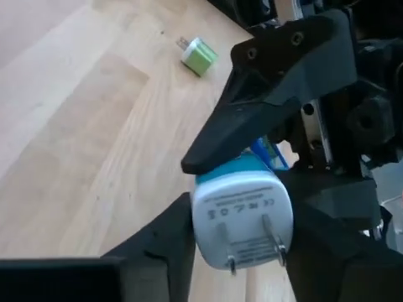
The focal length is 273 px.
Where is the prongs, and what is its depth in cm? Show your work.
Location: (268, 229)
Endpoints: (263, 214), (285, 261)
Span in the image = sqrt((285 - 263)^2 + (261 - 214)^2) = 52 px
Actual span: about 1.6 cm
Distance = focal length * actual span / span in the image = 273 * 1.6 / 52 = 8.4 cm
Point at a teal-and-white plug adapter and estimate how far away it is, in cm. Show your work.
Location: (242, 205)
Endpoints: (232, 159), (251, 266)
Span in the image = sqrt((251 - 232)^2 + (266 - 159)^2) = 109 px
Actual span: about 3.5 cm
Distance = focal length * actual span / span in the image = 273 * 3.5 / 109 = 8.8 cm
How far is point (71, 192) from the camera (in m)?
0.176
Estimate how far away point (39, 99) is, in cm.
19.8
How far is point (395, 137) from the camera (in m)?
0.130
